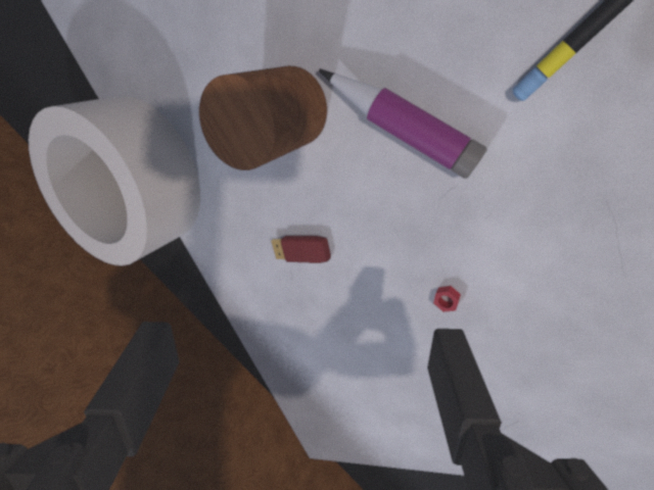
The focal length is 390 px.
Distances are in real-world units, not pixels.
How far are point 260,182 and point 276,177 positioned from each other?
0.014 meters

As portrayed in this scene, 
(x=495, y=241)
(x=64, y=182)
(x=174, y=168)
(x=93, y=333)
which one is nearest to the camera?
(x=495, y=241)

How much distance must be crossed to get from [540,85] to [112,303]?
0.480 metres

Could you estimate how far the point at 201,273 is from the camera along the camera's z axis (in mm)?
323

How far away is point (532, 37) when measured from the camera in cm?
15.7

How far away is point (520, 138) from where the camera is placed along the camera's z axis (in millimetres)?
175

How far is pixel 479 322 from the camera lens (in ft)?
0.736

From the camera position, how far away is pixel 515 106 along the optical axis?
17.0cm

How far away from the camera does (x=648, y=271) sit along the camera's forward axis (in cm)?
17.4

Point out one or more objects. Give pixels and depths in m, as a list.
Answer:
- plug (301, 249): 0.251 m
- nut (444, 303): 0.226 m
- cylinder (262, 114): 0.171 m
- marker (412, 125): 0.178 m

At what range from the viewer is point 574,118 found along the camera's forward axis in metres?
0.163

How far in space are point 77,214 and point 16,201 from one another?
10.39 inches

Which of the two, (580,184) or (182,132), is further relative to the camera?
(182,132)

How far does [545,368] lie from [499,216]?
93mm

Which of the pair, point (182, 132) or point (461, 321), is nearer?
point (461, 321)

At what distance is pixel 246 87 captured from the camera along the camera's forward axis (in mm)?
168

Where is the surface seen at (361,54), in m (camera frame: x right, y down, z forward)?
(0.017, -0.092, 0.191)

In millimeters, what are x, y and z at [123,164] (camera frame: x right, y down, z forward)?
(-120, -47, 233)
